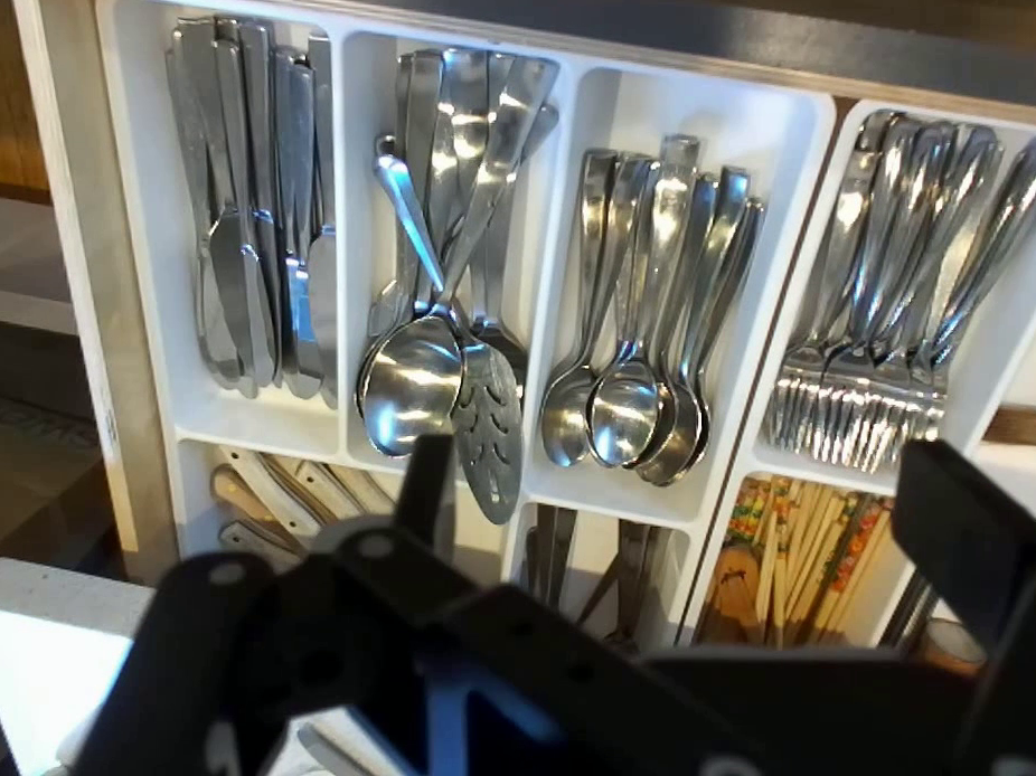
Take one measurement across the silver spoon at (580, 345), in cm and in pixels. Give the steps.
Real span: about 19.9 cm
Opposite edges: (560, 466), (613, 152)
Span in pixels = sqrt((613 - 560)^2 + (466 - 152)^2) = 318 px
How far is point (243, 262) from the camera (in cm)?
50.3
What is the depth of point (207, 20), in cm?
43.2
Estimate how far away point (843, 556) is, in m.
0.547
